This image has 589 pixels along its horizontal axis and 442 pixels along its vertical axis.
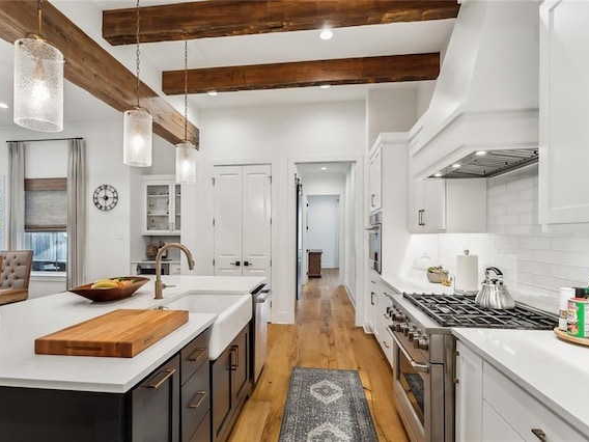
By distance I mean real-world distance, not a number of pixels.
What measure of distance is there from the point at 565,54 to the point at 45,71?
2.10 meters

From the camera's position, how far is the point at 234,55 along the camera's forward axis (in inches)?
137

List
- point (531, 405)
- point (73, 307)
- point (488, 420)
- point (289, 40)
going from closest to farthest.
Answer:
1. point (531, 405)
2. point (488, 420)
3. point (73, 307)
4. point (289, 40)

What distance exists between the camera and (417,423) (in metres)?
1.84

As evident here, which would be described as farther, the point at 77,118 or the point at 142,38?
the point at 77,118

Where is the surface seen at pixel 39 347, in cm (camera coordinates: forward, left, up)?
(106, 87, -43)

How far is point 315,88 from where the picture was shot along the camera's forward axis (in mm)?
4224

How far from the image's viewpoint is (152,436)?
107cm

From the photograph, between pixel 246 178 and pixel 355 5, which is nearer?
pixel 355 5

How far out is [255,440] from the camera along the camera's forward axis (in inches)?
81.6

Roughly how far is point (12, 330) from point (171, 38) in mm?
2424

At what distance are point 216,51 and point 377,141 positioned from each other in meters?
1.99

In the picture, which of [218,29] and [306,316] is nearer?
[218,29]

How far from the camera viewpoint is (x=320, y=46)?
11.0 ft

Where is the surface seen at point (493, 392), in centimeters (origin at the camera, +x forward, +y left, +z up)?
(126, -75, -65)

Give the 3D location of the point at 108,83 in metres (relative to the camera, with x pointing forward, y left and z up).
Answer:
(2.78, 1.66, 1.22)

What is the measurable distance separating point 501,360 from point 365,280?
10.6ft

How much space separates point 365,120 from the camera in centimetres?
452

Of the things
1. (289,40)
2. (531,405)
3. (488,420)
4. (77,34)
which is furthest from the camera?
(289,40)

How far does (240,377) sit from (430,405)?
125cm

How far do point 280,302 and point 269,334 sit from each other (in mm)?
567

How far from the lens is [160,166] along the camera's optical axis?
19.2 feet

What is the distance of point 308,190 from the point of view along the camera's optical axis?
9.40m
